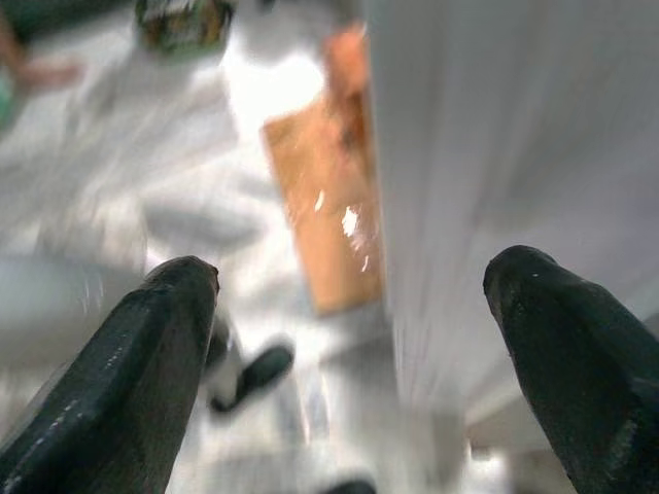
I'd like the distance from the camera to the surface at <37, 210>. A rough figure will do.
=> 110 centimeters
I'd like the distance from the camera to the surface at <279, 116>. A rough figure will do.
=> 111 centimeters
I'd like the distance from the camera to the surface at <169, 190>. A rough figure will do.
=> 106 centimeters
I'd like the distance from the camera to the surface at <543, 254>. A rough figure will do.
=> 9 centimeters
I'd like the distance from the camera to the surface at <331, 102>. A rough figure will do.
=> 110 centimeters
I'd like the distance from the camera to the surface at <263, 443>. A rough figure will do.
=> 72 centimeters
Find the depth of the surface at <388, 432>. A rough figure will do.
=> 70 centimeters
